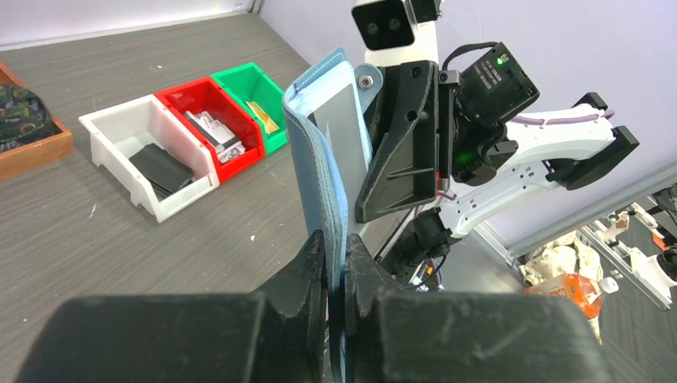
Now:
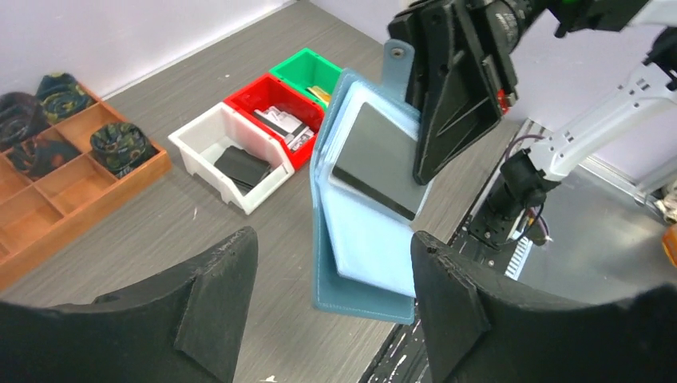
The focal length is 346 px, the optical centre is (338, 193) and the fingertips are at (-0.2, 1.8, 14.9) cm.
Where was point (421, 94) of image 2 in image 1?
[378, 135]
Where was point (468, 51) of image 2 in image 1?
[430, 115]
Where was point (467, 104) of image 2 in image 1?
[413, 167]
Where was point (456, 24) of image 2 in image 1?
[431, 84]
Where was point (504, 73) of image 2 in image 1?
[446, 156]
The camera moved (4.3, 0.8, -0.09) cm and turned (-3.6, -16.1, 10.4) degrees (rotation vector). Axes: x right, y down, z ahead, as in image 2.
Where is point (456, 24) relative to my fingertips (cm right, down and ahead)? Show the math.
In image 1: (431, 84)
Lens distortion: small
With the camera's turn undone = (431, 84) rotated by (3.6, 16.1, -10.4) degrees = (523, 18)
Parallax in x = 523 - 456 = 67 px
Pixels from centre = 523 - 338 = 185 px
Depth = (focal length * move right - pixels from centre * move ahead) / parallax = (346 * 4.3 - 185 * (-0.09)) / 67 = (1487.8 - (-16.65)) / 67 = 1504.45 / 67 = 22.5 cm
Right of the camera: about 7.8 cm
Down from the camera: about -11.1 cm
Offset = (right, down, depth) - fingertips = (7.8, -11.1, 22.5) - (-0.2, 1.8, 14.9) = (8.0, -12.9, 7.6) cm
Would the fingertips close on that exact spot? no
